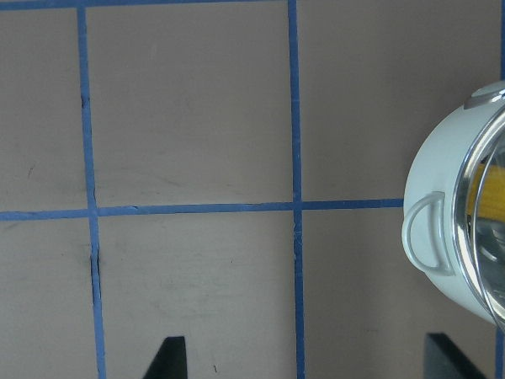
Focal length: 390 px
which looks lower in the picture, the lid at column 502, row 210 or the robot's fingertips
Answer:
The robot's fingertips are lower in the picture.
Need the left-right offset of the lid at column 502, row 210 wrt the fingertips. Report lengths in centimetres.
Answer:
It comes to 20.7 centimetres right.
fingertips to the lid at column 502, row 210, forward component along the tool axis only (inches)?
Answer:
Around 8.4 inches to go.
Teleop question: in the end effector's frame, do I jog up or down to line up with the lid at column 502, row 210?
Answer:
Go up.
